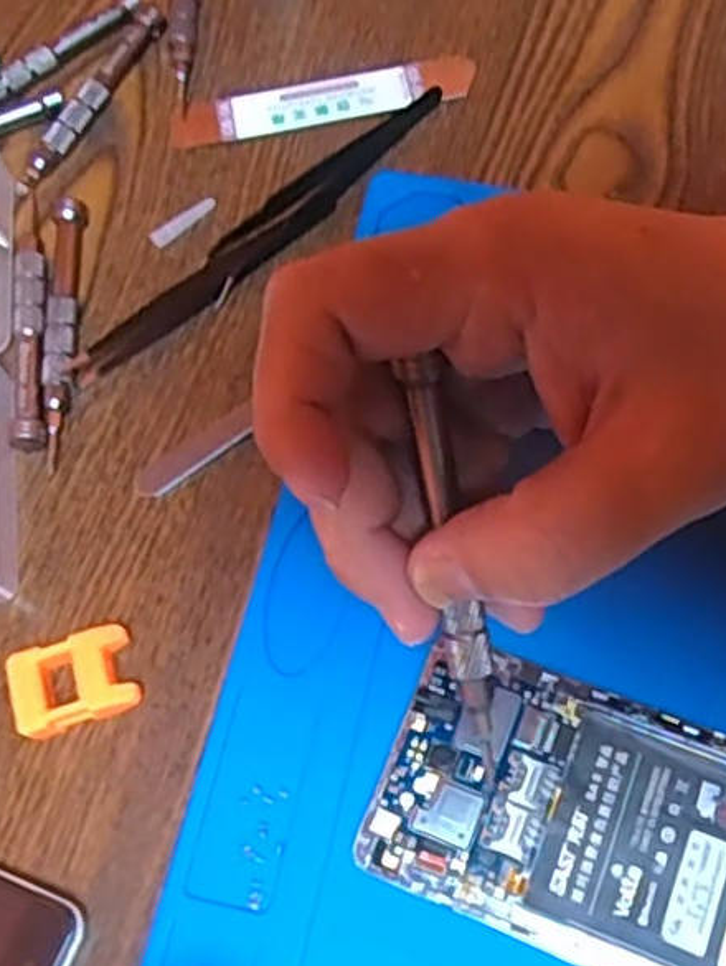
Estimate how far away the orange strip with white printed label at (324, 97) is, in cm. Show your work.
Edge pixels: (172, 130), (475, 74)
Physical span across the line of sight ≈ 11.9 cm
Apparent span = √((475 - 172)² + (130 - 74)²) = 308 px
Focal length ≈ 980 px
Depth = focal length · physical span / apparent span = 980 · 11.9 / 308 = 37.9 cm
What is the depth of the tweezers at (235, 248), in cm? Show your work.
Edge pixels: (74, 375), (441, 90)
Physical span across the line of sight ≈ 16.8 cm
Apparent span = √((441 - 74)² + (375 - 90)²) = 465 px
Depth = focal length · physical span / apparent span = 980 · 16.8 / 465 = 35.4 cm
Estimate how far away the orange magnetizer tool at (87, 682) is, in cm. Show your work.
Edge pixels: (14, 726), (141, 685)
Physical span across the line of sight ≈ 4.0 cm
Apparent span = √((141 - 14)² + (726 - 685)²) = 133 px
Depth = focal length · physical span / apparent span = 980 · 4.0 / 133 = 29.5 cm
